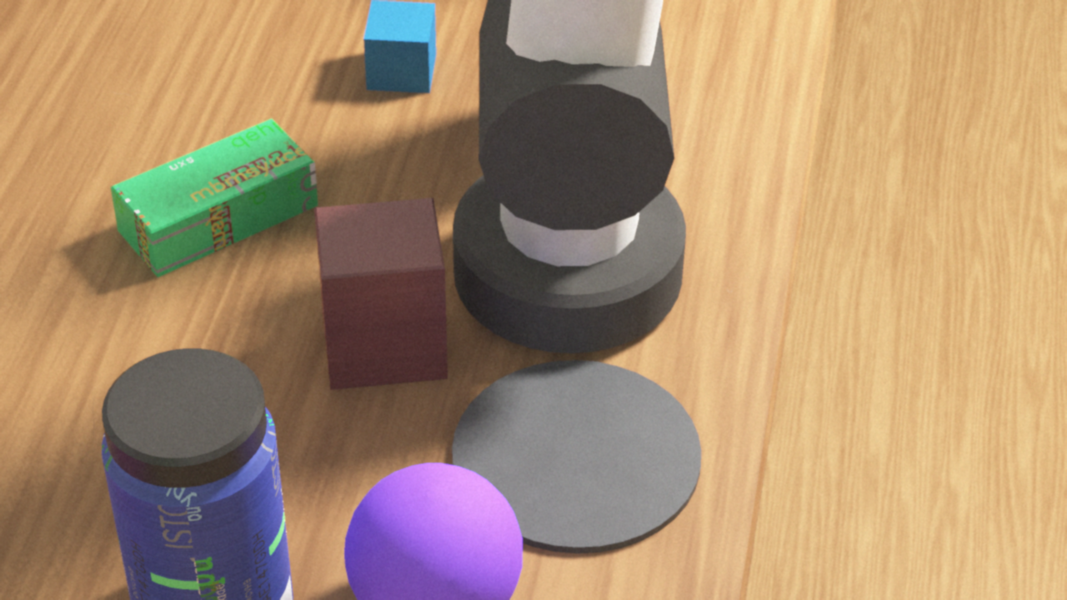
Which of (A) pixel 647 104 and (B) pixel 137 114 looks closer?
(A) pixel 647 104

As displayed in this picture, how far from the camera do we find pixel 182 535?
0.733 metres

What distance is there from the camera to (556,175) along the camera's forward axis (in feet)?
2.788

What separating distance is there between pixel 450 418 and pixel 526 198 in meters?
0.100

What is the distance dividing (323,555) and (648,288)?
0.593ft

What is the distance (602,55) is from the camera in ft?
2.704

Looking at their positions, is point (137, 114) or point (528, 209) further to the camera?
point (137, 114)

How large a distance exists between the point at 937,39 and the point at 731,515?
4.653ft

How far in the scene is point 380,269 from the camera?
0.854 meters

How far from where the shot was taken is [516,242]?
908 millimetres

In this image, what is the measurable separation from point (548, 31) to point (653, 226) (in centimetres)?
13.2

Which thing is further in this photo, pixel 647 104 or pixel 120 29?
pixel 120 29

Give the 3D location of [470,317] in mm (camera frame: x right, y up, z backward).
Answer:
(-28, -8, -929)

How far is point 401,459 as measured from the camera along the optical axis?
0.869 meters

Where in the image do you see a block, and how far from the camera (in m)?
(382, 292), 0.860 m

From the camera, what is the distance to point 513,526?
2.567 ft

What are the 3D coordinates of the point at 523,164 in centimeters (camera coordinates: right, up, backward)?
(-0.4, 5.4, -84.6)

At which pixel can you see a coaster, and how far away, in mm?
(582,453), 867 mm

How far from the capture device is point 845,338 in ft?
6.134
